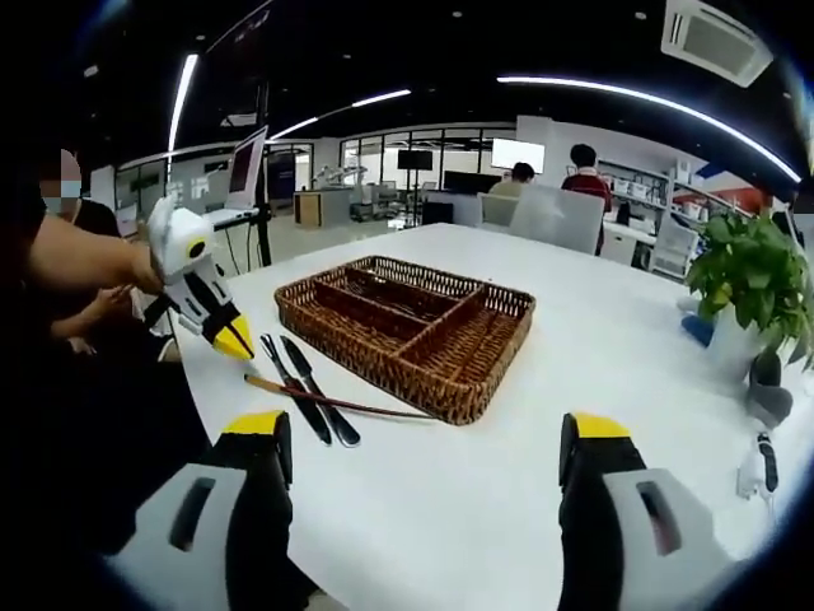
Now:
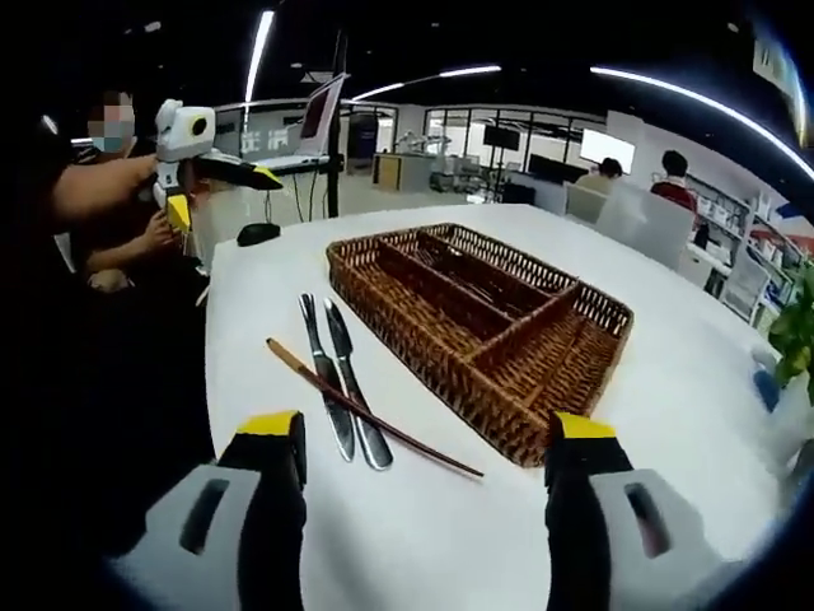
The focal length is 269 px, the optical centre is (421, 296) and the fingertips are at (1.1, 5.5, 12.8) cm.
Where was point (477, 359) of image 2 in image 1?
[404, 354]
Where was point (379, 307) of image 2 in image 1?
[325, 333]
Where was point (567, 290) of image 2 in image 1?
[475, 293]
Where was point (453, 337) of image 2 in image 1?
[385, 345]
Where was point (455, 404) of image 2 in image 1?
[396, 390]
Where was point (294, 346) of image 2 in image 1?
[267, 375]
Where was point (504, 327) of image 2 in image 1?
[421, 329]
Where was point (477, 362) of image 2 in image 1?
[405, 356]
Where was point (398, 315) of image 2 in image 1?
[341, 334]
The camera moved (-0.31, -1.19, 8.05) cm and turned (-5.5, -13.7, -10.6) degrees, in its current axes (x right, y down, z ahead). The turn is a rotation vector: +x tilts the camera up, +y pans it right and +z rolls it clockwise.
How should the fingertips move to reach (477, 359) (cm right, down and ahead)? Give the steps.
In image 1: (404, 354)
Lens distortion: small
Without the rotation = (404, 354) rotated by (5.5, 13.7, 10.6) degrees = (460, 330)
Disparity in y = 330 − 359 = -29 px
Pixels from centre = 330 − 296 = 34 px
Depth = (focal length × move down − pixels from centre × move ahead) ÷ disparity = (269 × (-1.19) − 34 × 8.05) ÷ (-29) = (-320.11 − 273.7) ÷ (-29) = -593.81 ÷ (-29) = 20.5 cm
Right of the camera ≈ 4.4 cm
Down from the camera ≈ 5.0 cm
From the fingertips = (right, down, depth) − fingertips = (4.4, 5.0, 20.5) − (1.1, 5.5, 12.8) = (3.3, -0.5, 7.7) cm
Between the fingers? no
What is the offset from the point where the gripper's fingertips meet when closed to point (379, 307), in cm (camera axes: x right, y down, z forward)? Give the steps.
In image 1: (325, 333)
Lens distortion: too large to triangulate
Estimated depth ≈ 25.5 cm
Right of the camera = (x − centre x) × depth ÷ focal length = (379 − 421) × 25.5 ÷ 269 = -4.0 cm
Down from the camera = (y − centre y) × depth ÷ focal length = (307 − 296) × 25.5 ÷ 269 = 1.0 cm
From the fingertips = (right, down, depth) − fingertips = (-4.0, 1.0, 25.5) − (1.1, 5.5, 12.8) = (-5.1, -4.5, 12.7) cm
Between the fingers? no
